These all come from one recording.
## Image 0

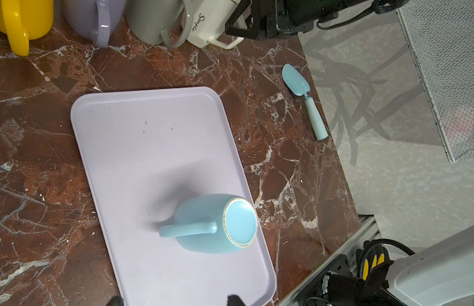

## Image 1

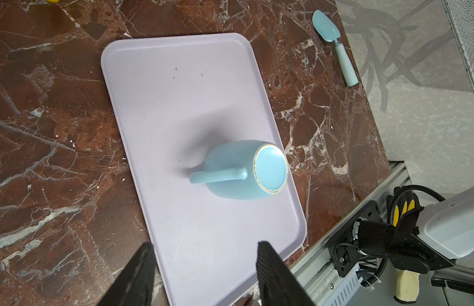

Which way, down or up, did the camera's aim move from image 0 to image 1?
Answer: Down
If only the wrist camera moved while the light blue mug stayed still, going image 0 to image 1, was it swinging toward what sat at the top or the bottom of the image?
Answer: The bottom
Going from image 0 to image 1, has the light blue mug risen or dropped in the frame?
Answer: Risen
